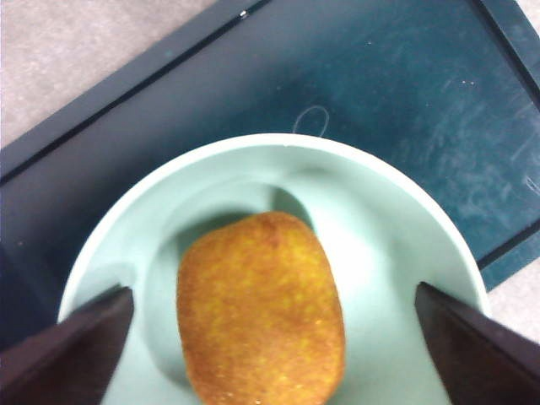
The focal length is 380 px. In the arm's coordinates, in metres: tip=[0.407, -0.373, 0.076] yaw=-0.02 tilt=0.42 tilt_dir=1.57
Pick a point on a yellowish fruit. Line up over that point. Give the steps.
Yellowish fruit: at (260, 308)
Going straight down, the gripper lands at: (279, 294)
Offset right in the picture ≈ -0.006 m
Offset up in the picture ≈ -0.004 m
Picture right, in the arm's axes = (cos(yaw), sin(yaw)) = (cos(-0.02), sin(-0.02)) = (1.000, -0.020)
Picture up, in the arm's axes = (-sin(yaw), cos(yaw)) = (0.020, 1.000)
Move = offset right · picture right + offset up · picture up = -0.006 · (1.000, -0.020) + (-0.004) · (0.020, 1.000) = (-0.006, -0.004) m
New position = tip + move = (0.407, -0.373) + (-0.006, -0.004) = (0.401, -0.377) m
Length of the move = √((-0.006)² + (-0.004)²) = 0.007 m
Lined up before the move (within 0.02 m)? 0.007 < 0.02, so yes
